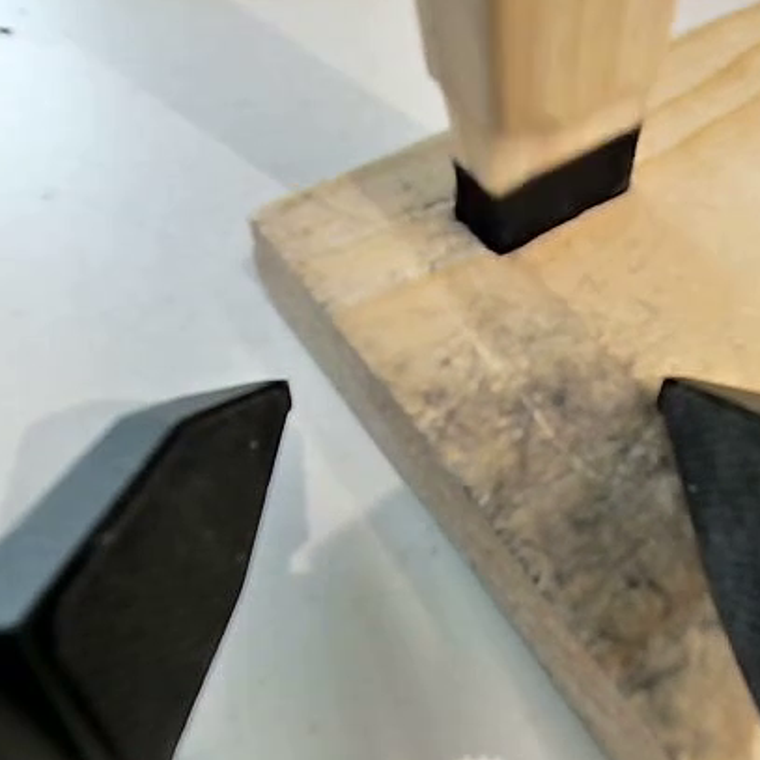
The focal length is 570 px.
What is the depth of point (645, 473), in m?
0.093
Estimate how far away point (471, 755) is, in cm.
9.1
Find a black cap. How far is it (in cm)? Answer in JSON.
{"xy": [546, 183], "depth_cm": 10.9}
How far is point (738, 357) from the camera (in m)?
0.106
